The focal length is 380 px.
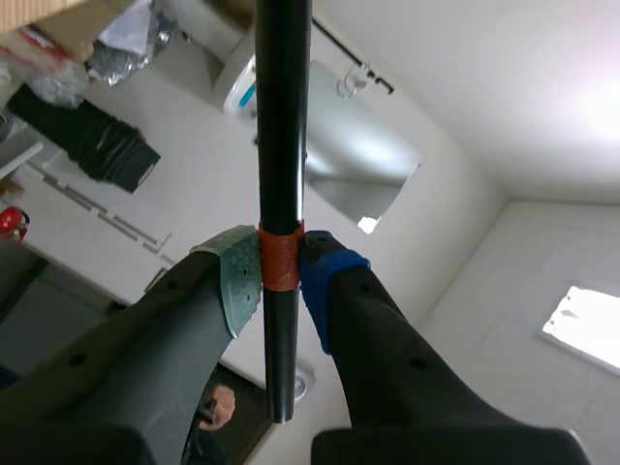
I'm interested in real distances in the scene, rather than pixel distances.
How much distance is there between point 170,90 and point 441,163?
1669 millimetres

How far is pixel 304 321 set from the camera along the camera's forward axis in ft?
7.828

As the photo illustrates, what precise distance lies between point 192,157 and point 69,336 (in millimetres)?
2672

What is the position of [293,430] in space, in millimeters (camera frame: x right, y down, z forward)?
(-150, 1321, 2481)

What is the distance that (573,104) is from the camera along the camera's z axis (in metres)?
1.526

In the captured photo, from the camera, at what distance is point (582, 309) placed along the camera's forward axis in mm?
1710

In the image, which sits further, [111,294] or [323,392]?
[323,392]

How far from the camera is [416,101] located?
7.527ft

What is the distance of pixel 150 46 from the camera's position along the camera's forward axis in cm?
172.9

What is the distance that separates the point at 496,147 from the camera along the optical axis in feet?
7.144

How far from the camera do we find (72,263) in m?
2.039

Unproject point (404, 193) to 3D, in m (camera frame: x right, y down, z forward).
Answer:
(0.565, -0.237, 2.420)

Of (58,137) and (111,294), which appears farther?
(111,294)

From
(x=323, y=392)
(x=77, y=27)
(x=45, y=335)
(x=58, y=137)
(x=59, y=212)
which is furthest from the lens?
(x=45, y=335)

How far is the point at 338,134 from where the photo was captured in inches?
89.22

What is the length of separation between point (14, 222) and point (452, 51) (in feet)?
7.101

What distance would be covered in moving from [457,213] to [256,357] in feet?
5.272
